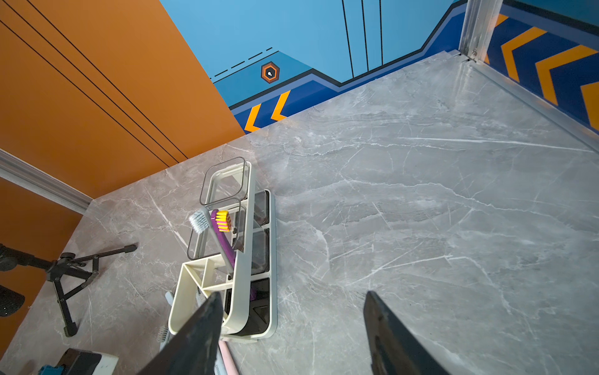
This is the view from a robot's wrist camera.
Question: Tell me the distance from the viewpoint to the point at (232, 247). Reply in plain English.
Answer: The range from the camera to the point at (232, 247) is 24.0 centimetres.

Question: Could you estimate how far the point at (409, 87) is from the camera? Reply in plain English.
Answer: The point at (409, 87) sits 46.3 centimetres from the camera.

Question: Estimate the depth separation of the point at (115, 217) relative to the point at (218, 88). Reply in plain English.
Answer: The extra depth of the point at (115, 217) over the point at (218, 88) is 8.0 centimetres.

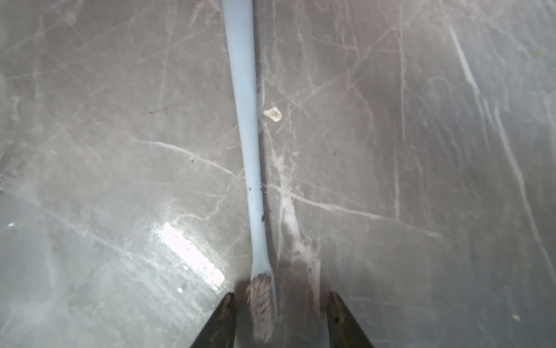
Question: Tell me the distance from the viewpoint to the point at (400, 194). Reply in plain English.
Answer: The range from the camera to the point at (400, 194) is 10.0 centimetres.

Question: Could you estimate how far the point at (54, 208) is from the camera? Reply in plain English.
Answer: The point at (54, 208) sits 10.2 centimetres from the camera.

